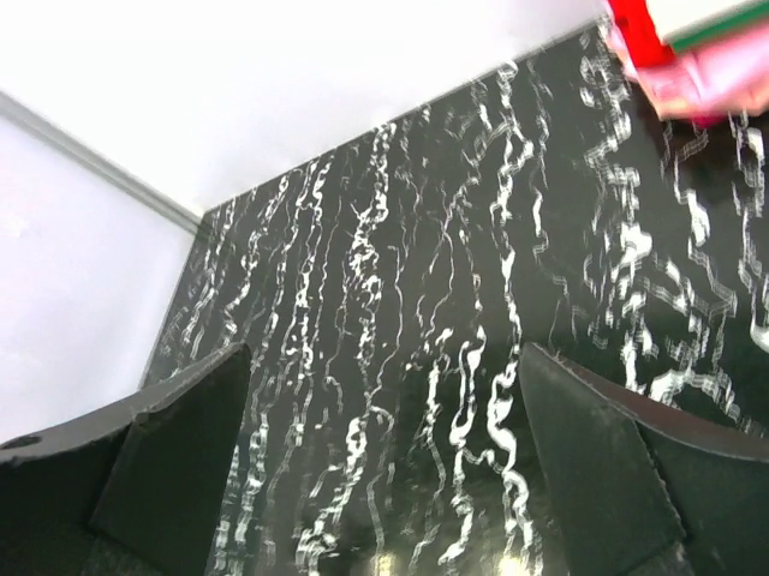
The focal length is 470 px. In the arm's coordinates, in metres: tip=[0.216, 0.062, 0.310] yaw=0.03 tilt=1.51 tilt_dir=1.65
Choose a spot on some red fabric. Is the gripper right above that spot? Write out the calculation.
Red fabric: at (647, 53)
Where the gripper would land: (618, 508)
Error right in the image: about 0.145 m
Error up in the image: about 0.356 m
Image right, in the arm's axes = (cos(yaw), sin(yaw)) = (cos(0.03), sin(0.03)) = (1.000, 0.030)
Image up, in the arm's axes = (-sin(yaw), cos(yaw)) = (-0.030, 1.000)
Move = error right * image right + error up * image up = 0.145 * (1.000, 0.030) + 0.356 * (-0.030, 1.000) = (0.134, 0.360) m
Target = tip + move = (0.216, 0.062) + (0.134, 0.360) = (0.350, 0.422) m
Distance to move = sqrt(0.134^2 + 0.360^2) = 0.384 m
Lined up (within 0.02 m)? 0.384 >= 0.02, so no
